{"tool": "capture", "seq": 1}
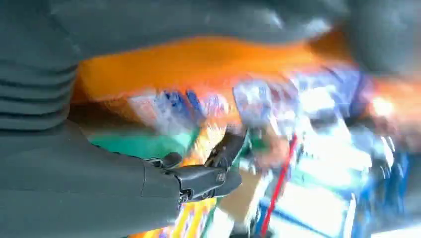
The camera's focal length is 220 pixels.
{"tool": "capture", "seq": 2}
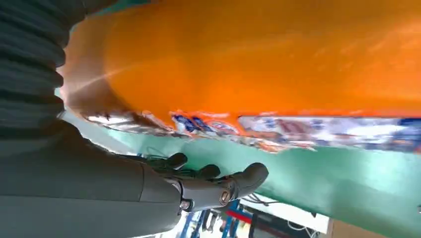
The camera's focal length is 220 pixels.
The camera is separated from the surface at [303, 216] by 682 mm.
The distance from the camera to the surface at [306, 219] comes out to 684 mm.
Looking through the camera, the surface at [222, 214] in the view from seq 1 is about 941 mm away.
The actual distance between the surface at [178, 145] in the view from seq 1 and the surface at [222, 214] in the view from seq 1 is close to 604 mm.
